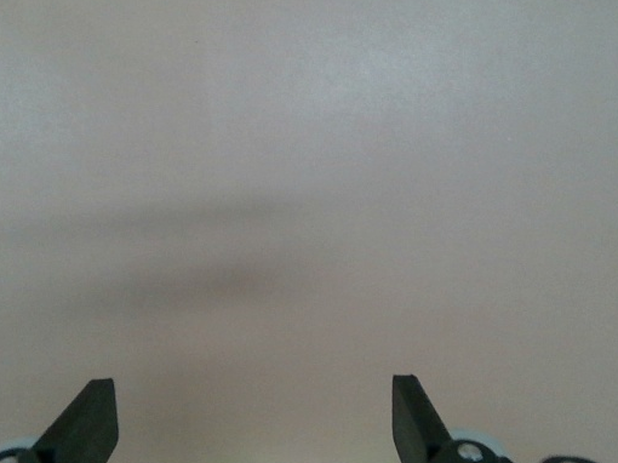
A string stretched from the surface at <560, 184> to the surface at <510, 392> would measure 30 cm.
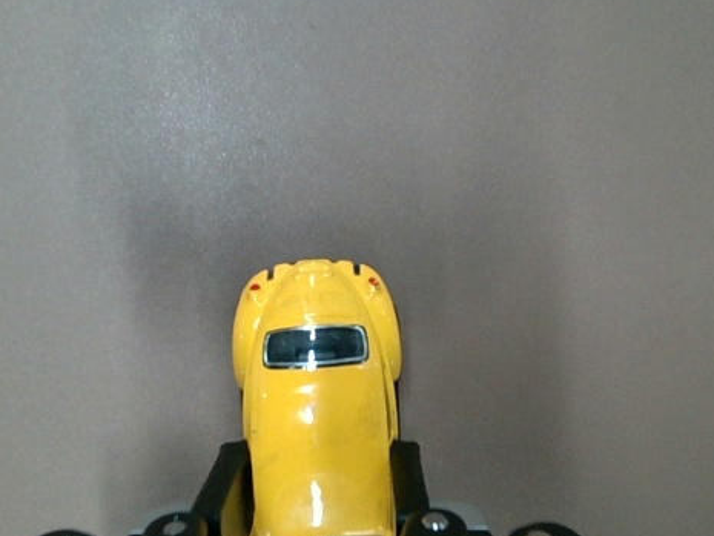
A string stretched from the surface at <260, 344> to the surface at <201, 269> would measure 4 cm.
